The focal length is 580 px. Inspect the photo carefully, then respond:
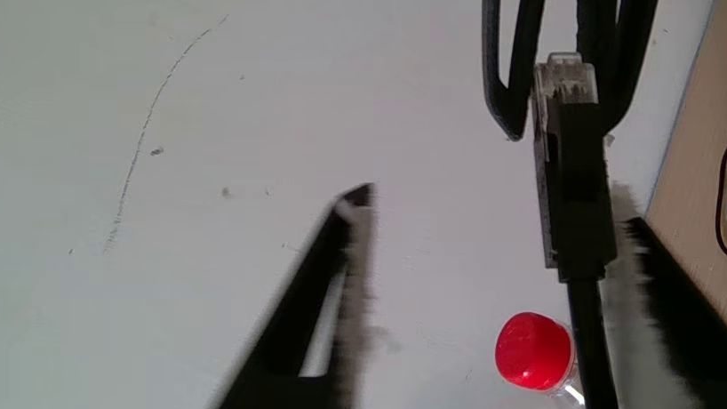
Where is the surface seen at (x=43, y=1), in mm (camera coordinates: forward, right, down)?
(362, -183, -118)

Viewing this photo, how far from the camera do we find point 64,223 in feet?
1.19

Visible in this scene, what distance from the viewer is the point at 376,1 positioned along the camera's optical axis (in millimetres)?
417

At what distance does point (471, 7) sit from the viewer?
438 millimetres

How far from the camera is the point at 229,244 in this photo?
0.39 meters

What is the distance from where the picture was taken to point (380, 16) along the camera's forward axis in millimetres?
418

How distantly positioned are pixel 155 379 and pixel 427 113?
25.7 centimetres

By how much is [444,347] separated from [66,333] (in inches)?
9.89

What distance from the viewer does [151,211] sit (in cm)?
37.7

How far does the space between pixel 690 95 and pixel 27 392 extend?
0.55 metres

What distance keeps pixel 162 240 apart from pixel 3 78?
0.409 feet

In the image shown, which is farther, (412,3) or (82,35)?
(412,3)

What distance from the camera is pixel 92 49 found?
0.37 meters

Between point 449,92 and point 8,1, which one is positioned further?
point 449,92

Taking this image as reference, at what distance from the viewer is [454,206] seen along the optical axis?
43.5cm

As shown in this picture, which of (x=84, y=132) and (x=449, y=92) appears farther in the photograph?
(x=449, y=92)

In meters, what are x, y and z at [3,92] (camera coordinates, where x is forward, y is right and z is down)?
(0.356, -0.203, -0.064)
